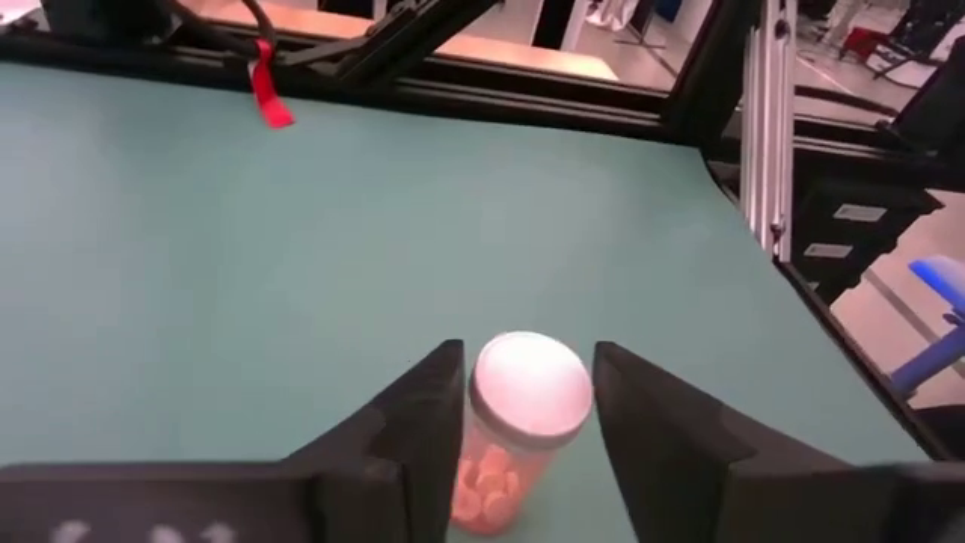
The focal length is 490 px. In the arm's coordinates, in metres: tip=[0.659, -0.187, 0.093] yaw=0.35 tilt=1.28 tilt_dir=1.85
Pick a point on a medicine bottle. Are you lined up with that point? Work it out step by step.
Medicine bottle: pixel (528, 395)
Where the gripper would land if lowered vertically: (531, 360)
Offset right in the image ≈ -0.002 m
Offset up in the image ≈ -0.011 m
Image right, in the arm's axes = (cos(yaw), sin(yaw)) = (cos(0.35), sin(0.35)) = (0.939, 0.343)
Image up, in the arm's axes = (-sin(yaw), cos(yaw)) = (-0.343, 0.939)
Move = offset right * image right + offset up * image up = -0.002 * (0.939, 0.343) + (-0.011) * (-0.343, 0.939) = (0.002, -0.011) m
Goal = tip + move = (0.659, -0.187) + (0.002, -0.011) = (0.661, -0.198) m
Length of the move = sqrt(0.002^2 + (-0.011)^2) = 0.011 m
Lined up (within 0.02 m)? 0.011 < 0.02, so yes
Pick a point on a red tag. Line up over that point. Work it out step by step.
Red tag: pixel (269, 91)
Where the gripper would land if lowered vertically: (531, 360)
Offset right in the image ≈ -0.129 m
Offset up in the image ≈ 0.201 m
Image right, in the arm's axes = (cos(yaw), sin(yaw)) = (cos(0.35), sin(0.35)) = (0.939, 0.343)
Image up, in the arm's axes = (-sin(yaw), cos(yaw)) = (-0.343, 0.939)
Move = offset right * image right + offset up * image up = -0.129 * (0.939, 0.343) + 0.201 * (-0.343, 0.939) = (-0.190, 0.144) m
Goal = tip + move = (0.659, -0.187) + (-0.190, 0.144) = (0.469, -0.043) m
Length of the move = sqrt((-0.190)^2 + 0.144^2) = 0.238 m
Lined up to begin with (within 0.02 m)? 0.238 >= 0.02, so no
